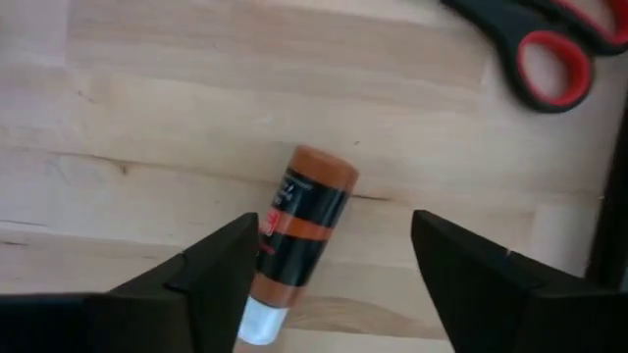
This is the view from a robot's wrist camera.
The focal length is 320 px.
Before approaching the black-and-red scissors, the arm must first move 12 centimetres right and 7 centimetres up.
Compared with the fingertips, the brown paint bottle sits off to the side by 1 centimetre left.
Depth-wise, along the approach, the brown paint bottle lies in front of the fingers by 4 centimetres.
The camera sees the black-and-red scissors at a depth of 16 centimetres.
